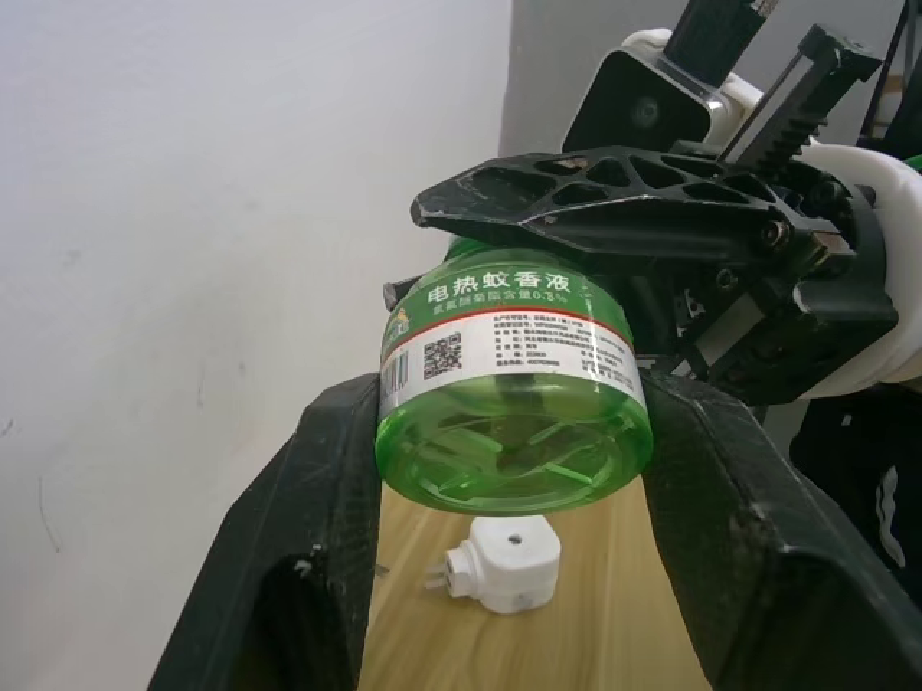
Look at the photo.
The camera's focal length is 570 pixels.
Measure the width of the green bottle at (506,396) from the image. Use a full sentence. The width across the green bottle at (506,396) works out to 38 millimetres.
